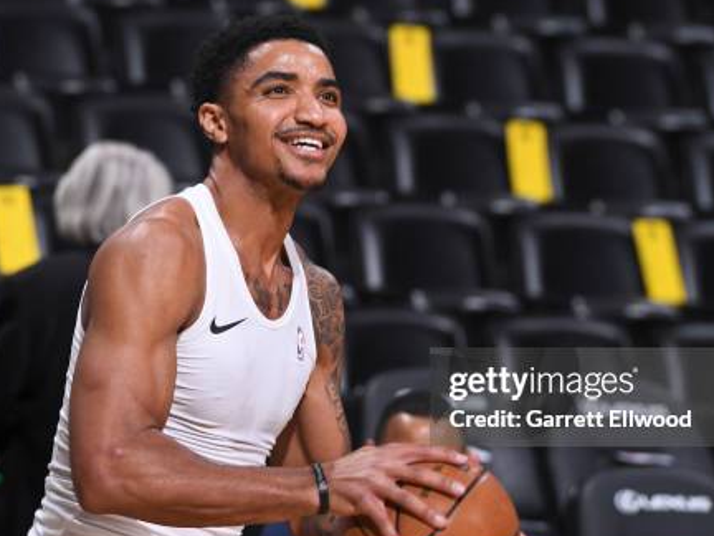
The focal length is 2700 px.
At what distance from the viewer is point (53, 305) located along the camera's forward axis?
235 inches

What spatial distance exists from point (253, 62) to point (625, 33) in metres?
8.21

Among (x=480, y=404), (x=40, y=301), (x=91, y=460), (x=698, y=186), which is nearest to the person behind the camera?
(x=91, y=460)

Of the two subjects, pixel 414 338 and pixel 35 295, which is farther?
pixel 414 338

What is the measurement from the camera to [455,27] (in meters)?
11.8

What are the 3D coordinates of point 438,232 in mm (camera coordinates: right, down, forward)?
(287, -125, 9471)

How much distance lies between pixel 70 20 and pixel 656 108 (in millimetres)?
2711

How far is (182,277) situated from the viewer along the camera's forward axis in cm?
391

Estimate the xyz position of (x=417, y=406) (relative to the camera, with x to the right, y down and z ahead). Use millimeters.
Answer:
(137, 313, 6117)

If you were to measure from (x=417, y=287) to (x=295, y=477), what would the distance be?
18.1 ft

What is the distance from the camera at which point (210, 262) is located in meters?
4.05

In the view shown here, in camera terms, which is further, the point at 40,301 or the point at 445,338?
the point at 445,338

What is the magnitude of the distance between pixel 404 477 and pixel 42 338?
7.63 feet

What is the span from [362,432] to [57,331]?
4.71 ft

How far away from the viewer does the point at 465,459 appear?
13.1 ft

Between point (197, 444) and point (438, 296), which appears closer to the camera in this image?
point (197, 444)

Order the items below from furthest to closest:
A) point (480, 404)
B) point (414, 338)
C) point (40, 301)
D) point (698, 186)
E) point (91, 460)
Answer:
point (698, 186), point (414, 338), point (40, 301), point (480, 404), point (91, 460)

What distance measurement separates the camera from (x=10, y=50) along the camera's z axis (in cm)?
1037

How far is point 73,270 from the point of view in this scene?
5986 millimetres

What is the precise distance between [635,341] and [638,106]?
2.69 meters

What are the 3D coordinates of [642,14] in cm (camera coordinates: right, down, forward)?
(134, -119, 1266)

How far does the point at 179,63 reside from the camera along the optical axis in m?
10.7

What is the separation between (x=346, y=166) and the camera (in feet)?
33.2
